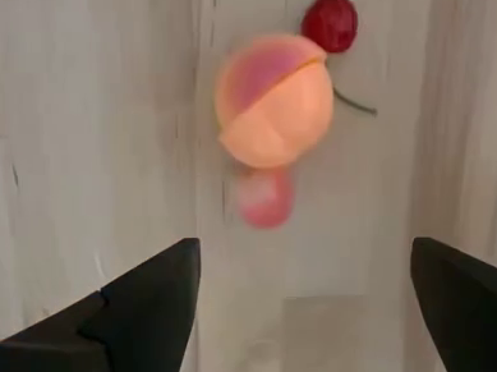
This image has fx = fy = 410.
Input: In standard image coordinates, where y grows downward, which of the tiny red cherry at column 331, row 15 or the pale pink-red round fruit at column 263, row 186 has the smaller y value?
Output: The tiny red cherry
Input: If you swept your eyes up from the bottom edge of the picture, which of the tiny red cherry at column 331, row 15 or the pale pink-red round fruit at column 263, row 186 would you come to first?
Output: The pale pink-red round fruit
